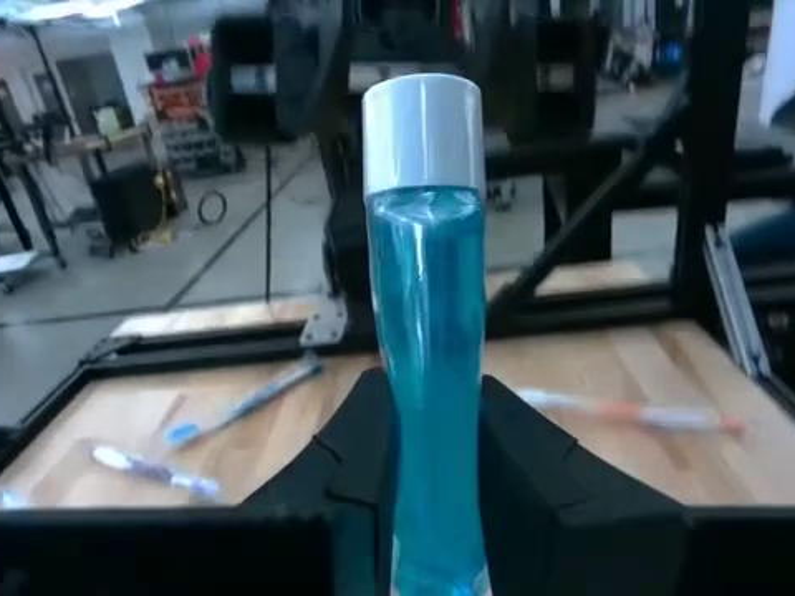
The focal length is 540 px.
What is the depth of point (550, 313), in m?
0.621
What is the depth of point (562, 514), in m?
0.057
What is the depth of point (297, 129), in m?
0.244
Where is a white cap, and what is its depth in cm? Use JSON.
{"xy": [424, 129], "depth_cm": 8.9}
